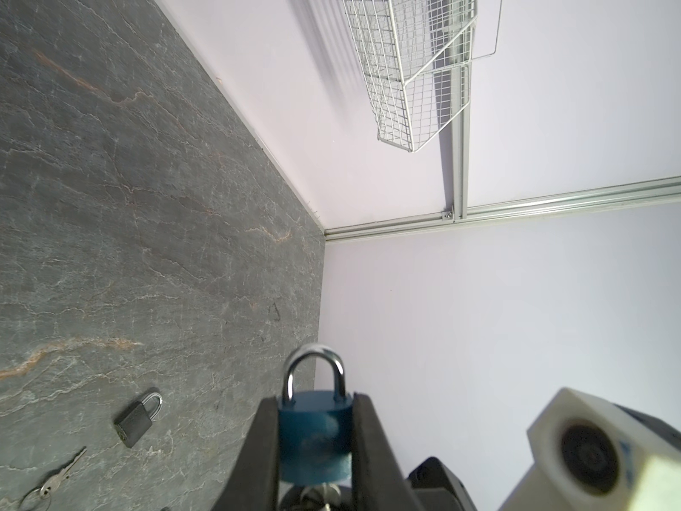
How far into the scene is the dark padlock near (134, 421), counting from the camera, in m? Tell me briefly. From the viewpoint of this photo, the dark padlock near (134, 421) is 0.309 m away.
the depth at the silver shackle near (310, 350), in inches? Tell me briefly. The silver shackle near (310, 350) sits 3.6 in from the camera.
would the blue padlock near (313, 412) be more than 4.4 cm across no
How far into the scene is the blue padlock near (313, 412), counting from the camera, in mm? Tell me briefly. The estimated depth of the blue padlock near (313, 412) from the camera is 82 mm.
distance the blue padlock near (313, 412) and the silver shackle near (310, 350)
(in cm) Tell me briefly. The blue padlock near (313, 412) and the silver shackle near (310, 350) are 1.7 cm apart.
